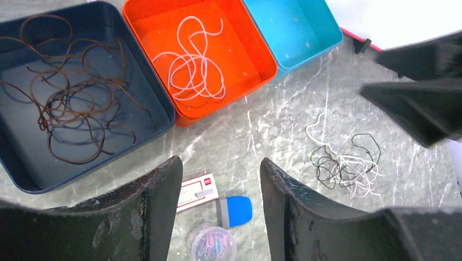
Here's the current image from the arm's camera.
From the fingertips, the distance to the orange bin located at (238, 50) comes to 32 cm.
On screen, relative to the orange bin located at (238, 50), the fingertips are lower.
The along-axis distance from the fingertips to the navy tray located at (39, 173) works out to 6 cm.
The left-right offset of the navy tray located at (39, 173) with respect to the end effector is 23 cm left.
